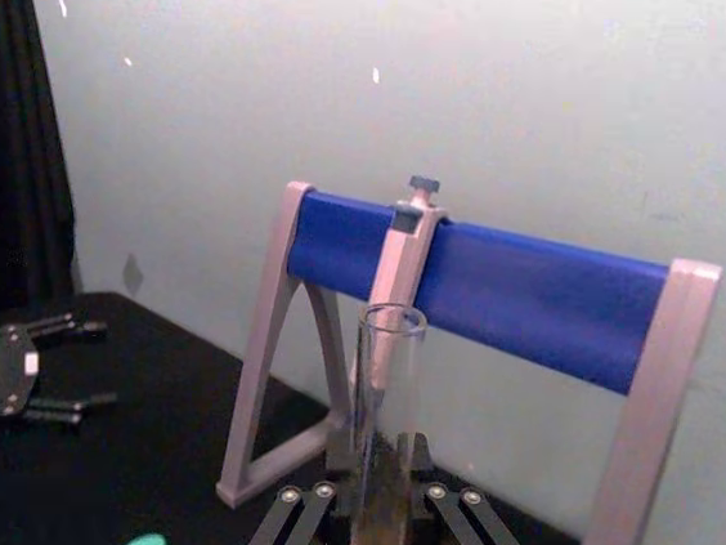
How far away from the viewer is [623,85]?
34.3cm

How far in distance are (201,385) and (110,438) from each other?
5.07 inches

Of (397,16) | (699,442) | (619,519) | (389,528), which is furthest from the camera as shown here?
(397,16)

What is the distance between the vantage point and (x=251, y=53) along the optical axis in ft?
1.826

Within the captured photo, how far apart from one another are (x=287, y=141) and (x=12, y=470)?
41.8 centimetres

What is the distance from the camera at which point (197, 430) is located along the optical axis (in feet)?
1.745

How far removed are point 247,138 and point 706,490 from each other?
0.543 m

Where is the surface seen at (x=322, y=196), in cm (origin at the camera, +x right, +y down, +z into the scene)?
(-3.2, -5.9, 39.8)

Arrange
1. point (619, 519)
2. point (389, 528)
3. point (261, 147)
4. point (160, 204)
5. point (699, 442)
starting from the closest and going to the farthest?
point (389, 528) < point (619, 519) < point (699, 442) < point (261, 147) < point (160, 204)

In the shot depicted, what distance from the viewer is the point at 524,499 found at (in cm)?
45.5

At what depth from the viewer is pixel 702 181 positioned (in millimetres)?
326

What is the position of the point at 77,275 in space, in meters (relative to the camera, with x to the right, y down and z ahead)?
(-0.561, 0.005, 0.981)

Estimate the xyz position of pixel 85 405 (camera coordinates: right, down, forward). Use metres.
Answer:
(-0.203, 0.097, 0.362)

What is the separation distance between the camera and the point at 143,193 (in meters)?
0.766

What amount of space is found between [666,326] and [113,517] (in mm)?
431

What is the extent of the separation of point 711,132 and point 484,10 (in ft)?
0.594

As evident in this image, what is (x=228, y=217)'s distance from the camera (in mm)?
648

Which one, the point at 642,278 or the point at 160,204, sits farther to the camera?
the point at 160,204

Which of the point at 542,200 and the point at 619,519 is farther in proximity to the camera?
the point at 542,200

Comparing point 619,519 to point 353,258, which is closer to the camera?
point 619,519

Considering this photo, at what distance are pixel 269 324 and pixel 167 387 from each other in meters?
0.276

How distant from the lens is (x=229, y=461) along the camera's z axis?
43.4 centimetres

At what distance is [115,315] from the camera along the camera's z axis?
79.3cm
